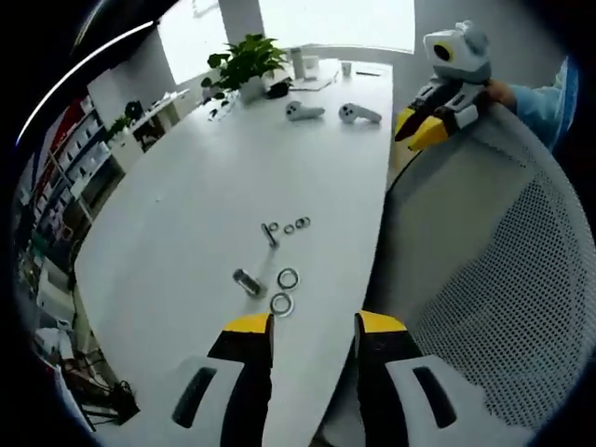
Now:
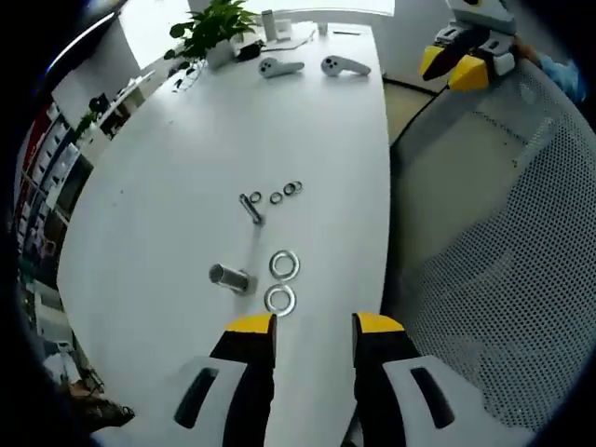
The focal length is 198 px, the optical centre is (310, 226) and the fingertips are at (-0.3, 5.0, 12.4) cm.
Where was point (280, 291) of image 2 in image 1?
[283, 297]
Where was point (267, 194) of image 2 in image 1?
[283, 225]
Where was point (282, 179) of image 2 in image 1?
[295, 214]
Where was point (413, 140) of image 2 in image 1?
[406, 183]
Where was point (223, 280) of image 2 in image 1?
[242, 281]
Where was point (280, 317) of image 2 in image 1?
[281, 317]
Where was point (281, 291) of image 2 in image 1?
[284, 298]
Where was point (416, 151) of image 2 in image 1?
[407, 193]
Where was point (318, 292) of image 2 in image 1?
[312, 302]
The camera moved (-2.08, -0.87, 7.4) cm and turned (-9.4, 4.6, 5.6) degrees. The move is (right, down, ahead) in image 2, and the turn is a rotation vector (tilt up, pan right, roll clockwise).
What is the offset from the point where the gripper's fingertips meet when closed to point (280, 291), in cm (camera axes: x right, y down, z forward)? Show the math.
Same point in image 1: (283, 297)
Lens distortion: too large to triangulate
Depth ~ 21.6 cm
Right of the camera ~ -3.4 cm
Down from the camera ~ 7.4 cm
From the fingertips = (right, down, depth) - fingertips = (-3.4, 7.4, 21.6) - (-0.3, 5.0, 12.4) = (-3.1, 2.4, 9.2) cm
Between the fingers? no
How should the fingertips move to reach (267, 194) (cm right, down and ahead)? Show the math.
Same point in image 1: (283, 225)
Lens distortion: small
Without the rotation = (283, 225) rotated by (9.4, -4.6, -5.6) degrees = (265, 196)
Disparity in x = 265 - 267 = -2 px, too small to triangulate
Depth ~ 27.0 cm
Right of the camera ~ -6.0 cm
Down from the camera ~ -4.6 cm
From the fingertips = (right, down, depth) - fingertips = (-6.0, -4.6, 27.0) - (-0.3, 5.0, 12.4) = (-5.7, -9.6, 14.6) cm
Between the fingers? no
